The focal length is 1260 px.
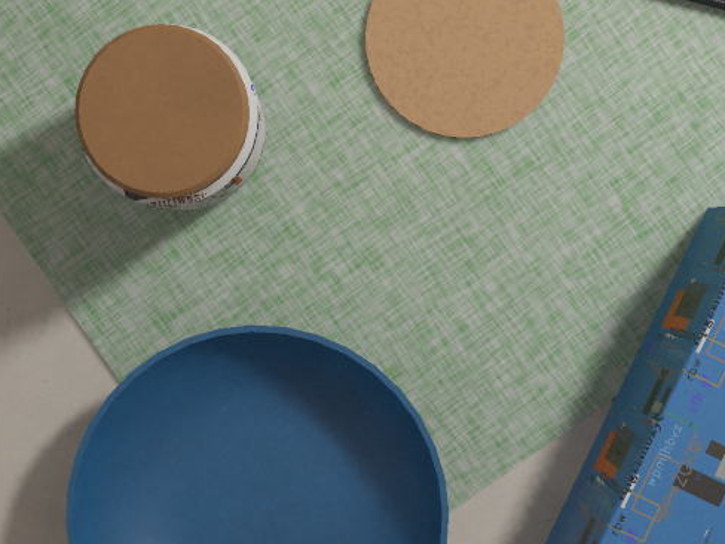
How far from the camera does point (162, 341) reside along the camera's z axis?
592mm

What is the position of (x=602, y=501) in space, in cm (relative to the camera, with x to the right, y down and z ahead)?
(10.3, 9.8, 54.9)

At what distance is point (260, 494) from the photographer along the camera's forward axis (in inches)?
23.30

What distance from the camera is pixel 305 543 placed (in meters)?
0.59

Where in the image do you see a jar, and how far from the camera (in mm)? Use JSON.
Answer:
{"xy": [170, 118], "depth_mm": 483}

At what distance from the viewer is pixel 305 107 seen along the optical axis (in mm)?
591

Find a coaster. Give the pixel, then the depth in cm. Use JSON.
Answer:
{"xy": [464, 37], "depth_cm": 58.9}

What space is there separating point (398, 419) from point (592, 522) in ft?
0.31

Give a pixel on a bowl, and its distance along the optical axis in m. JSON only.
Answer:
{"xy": [257, 485], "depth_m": 0.592}

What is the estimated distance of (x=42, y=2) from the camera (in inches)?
23.00

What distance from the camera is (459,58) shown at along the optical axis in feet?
1.93

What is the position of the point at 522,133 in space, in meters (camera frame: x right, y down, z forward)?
(0.075, -0.065, 0.595)

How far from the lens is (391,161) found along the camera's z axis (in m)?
0.59

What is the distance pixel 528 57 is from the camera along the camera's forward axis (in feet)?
1.94
